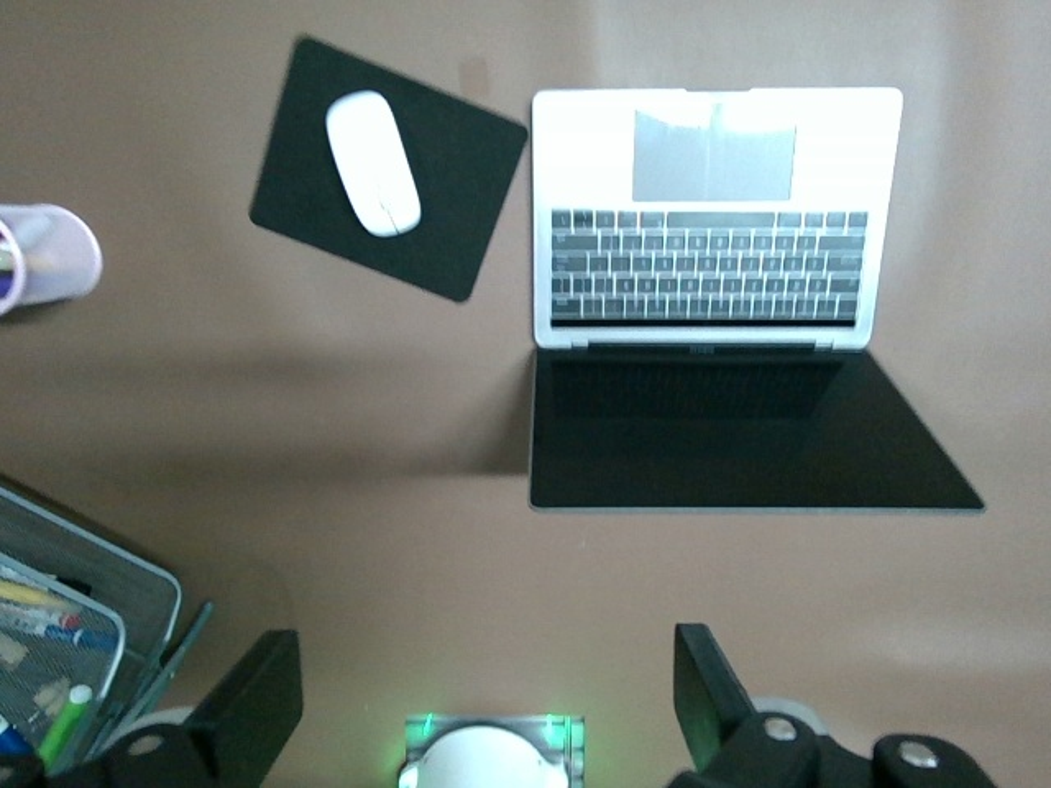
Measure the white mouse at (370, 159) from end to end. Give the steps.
True size ≈ 11.7 cm
Edges: (350, 94), (395, 235)
Size in the image = √((395 − 350)² + (235 − 94)²) = 148 px
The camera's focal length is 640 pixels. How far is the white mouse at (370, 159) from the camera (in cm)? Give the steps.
Depth = focal length × true size / size in the image = 640 × 11.7 / 148 = 50.6 cm
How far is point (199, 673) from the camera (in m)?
0.69
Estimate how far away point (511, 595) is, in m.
0.65
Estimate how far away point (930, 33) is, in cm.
50.7
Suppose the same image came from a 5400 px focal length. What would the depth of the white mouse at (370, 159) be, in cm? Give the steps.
Depth = focal length × true size / size in the image = 5400 × 11.7 / 148 = 426.9 cm
